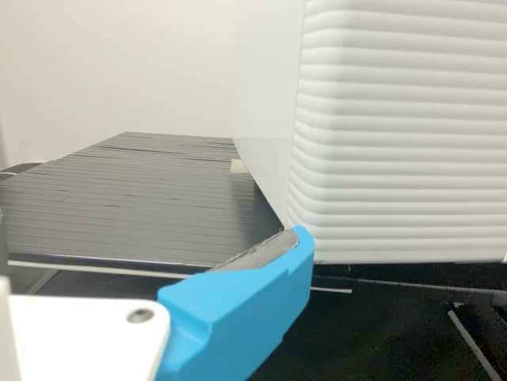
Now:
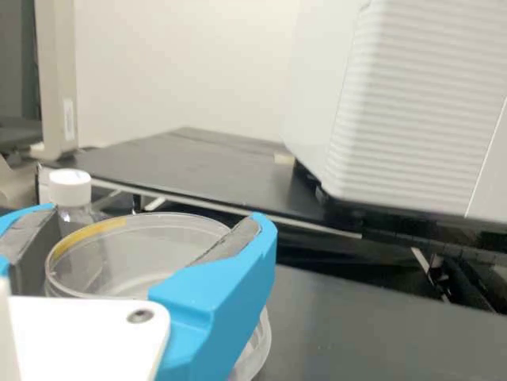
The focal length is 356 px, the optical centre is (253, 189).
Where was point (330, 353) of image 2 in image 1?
out of view
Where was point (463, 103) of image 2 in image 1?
[500, 93]
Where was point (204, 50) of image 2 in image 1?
[133, 40]
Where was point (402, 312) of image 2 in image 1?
out of view
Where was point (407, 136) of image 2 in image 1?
[414, 156]
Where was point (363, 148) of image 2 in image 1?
[344, 183]
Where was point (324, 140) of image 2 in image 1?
[281, 162]
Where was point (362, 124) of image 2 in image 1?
[339, 144]
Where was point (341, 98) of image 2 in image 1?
[300, 103]
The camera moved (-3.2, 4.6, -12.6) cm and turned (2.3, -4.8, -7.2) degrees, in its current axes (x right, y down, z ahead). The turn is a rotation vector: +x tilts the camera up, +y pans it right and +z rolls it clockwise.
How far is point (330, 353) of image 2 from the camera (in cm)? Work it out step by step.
In image 1: out of view, so can't triangulate
Estimated depth: about 19.3 cm
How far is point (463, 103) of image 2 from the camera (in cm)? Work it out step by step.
In image 1: (500, 93)
Lens distortion: small
Without the rotation = (500, 93) rotated by (-2.3, 4.8, 7.2) degrees = (555, 138)
Parallax in x = 555 - 463 = 92 px
Pixels from centre = 555 - 253 = 302 px
Depth = (focal length * move right - pixels from centre * move ahead) / parallax = (356 * (-3.2) - 302 * (-12.6)) / 92 = (-1139.2 - (-3805.2)) / 92 = 2666 / 92 = 29.0 cm
